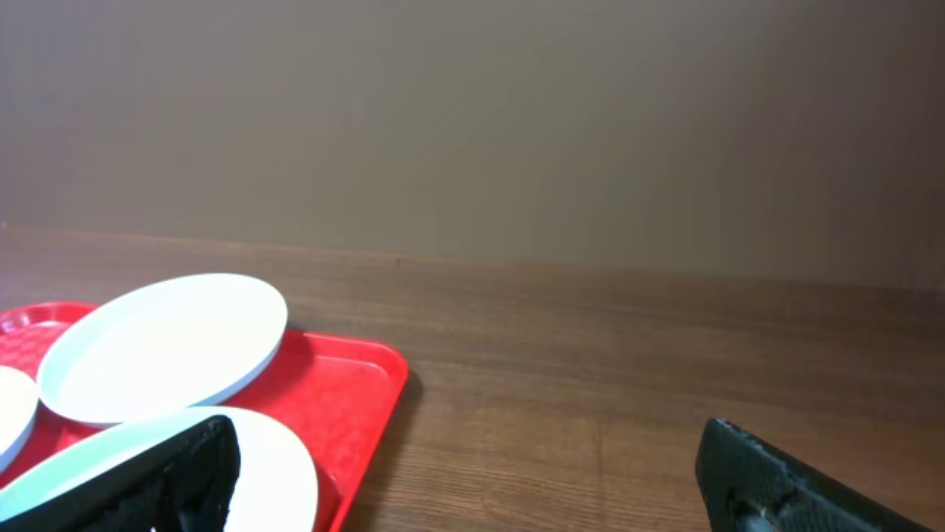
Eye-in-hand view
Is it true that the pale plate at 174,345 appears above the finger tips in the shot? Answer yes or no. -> Yes.
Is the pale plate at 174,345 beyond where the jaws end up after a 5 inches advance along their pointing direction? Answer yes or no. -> Yes.
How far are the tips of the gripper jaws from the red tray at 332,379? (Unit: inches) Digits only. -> 13
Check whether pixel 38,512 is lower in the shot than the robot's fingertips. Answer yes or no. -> Yes.
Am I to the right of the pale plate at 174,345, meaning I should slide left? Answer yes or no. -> Yes.
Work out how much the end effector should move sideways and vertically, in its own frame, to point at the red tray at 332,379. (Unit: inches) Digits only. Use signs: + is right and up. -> [-4, -7]
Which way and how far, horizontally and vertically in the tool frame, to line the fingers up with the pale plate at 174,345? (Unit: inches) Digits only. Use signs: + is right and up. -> [-10, -7]
